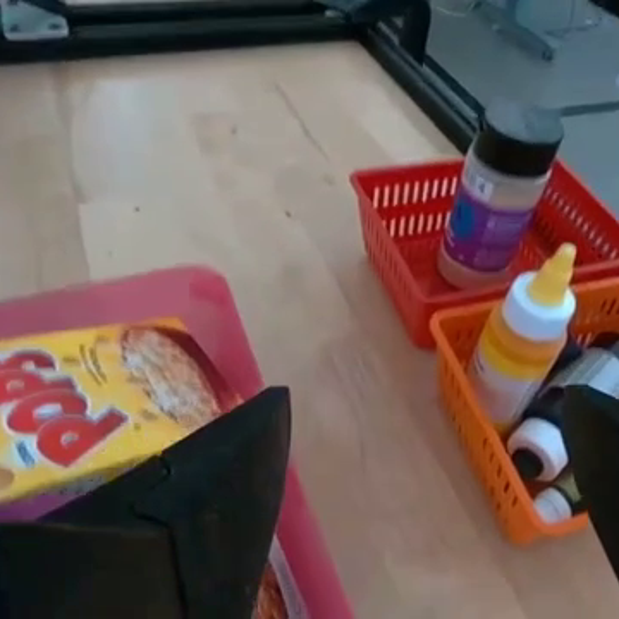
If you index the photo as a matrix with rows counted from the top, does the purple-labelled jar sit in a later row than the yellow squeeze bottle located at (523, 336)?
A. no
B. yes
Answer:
A
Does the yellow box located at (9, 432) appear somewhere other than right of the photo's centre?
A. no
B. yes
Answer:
B
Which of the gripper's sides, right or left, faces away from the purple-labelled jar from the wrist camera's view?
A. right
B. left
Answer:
B
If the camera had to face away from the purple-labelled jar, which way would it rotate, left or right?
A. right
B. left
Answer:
B
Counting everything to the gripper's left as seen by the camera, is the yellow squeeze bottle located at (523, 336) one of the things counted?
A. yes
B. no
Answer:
B
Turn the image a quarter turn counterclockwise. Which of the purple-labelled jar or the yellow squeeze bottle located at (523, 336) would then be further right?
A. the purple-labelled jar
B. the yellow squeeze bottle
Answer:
B
